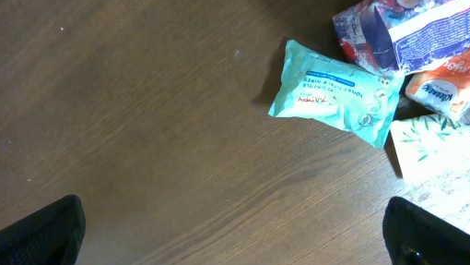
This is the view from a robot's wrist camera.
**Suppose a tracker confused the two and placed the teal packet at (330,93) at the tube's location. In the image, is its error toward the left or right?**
Right.

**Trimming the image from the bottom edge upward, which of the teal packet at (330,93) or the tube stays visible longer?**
The teal packet.

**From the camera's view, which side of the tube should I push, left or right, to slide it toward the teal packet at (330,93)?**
Right.

